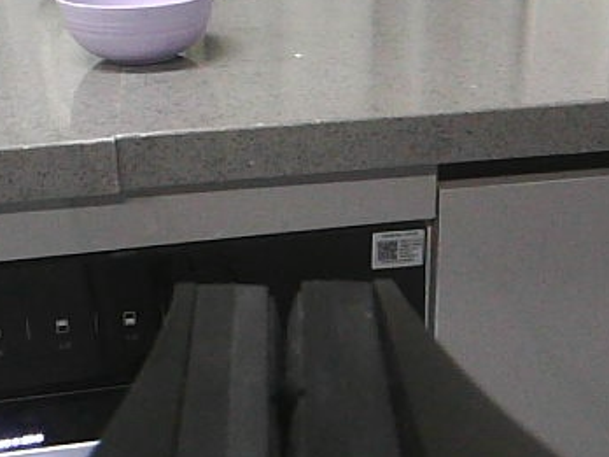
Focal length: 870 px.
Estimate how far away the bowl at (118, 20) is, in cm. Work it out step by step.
Actual span ~ 11.5 cm
Edge pixels: (63, 20), (207, 20)
Span in the image = 207 - 63 = 144 px
Depth = focal length * actual span / span in the image = 870 * 11.5 / 144 = 69.5 cm
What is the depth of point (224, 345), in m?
0.10
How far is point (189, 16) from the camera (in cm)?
69.8
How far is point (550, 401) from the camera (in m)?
0.70
